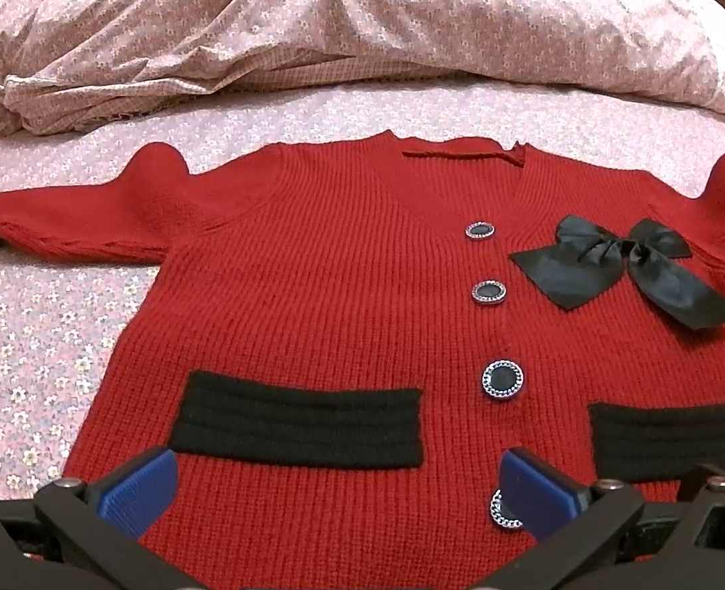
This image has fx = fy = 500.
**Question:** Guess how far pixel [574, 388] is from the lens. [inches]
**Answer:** About 10.3 inches.

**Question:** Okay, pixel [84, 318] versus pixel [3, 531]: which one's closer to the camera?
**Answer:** Pixel [3, 531].

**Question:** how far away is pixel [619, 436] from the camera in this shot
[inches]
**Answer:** About 9.4 inches.

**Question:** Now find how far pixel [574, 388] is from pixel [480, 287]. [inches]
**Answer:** About 3.7 inches.

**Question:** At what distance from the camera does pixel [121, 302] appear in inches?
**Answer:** About 13.1 inches.

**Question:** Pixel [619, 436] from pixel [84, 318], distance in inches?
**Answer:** About 13.7 inches.

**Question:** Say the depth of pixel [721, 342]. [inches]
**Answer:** About 11.2 inches.

